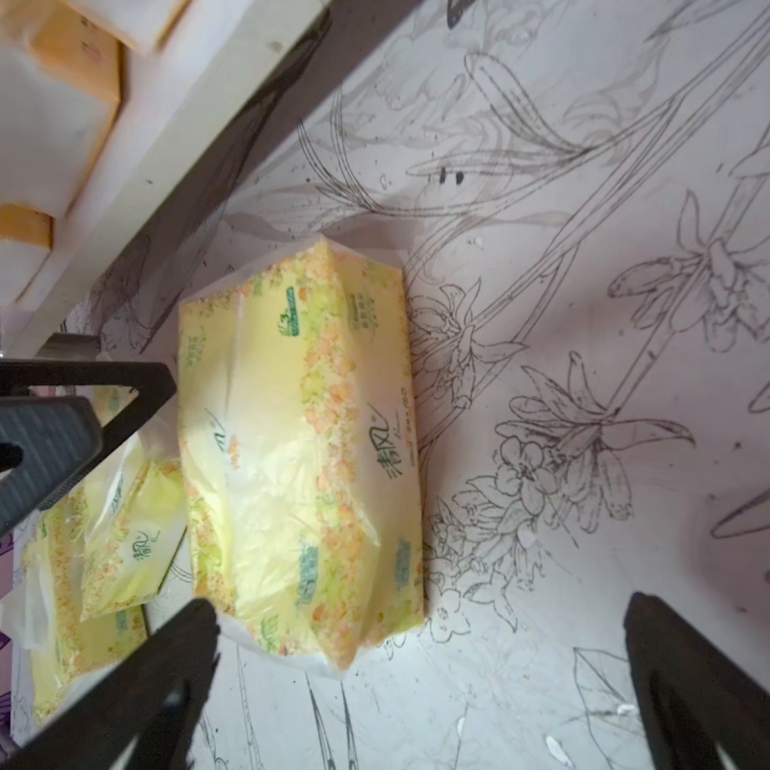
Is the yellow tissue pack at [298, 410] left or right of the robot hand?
left
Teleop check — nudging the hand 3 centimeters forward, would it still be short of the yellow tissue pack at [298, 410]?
yes
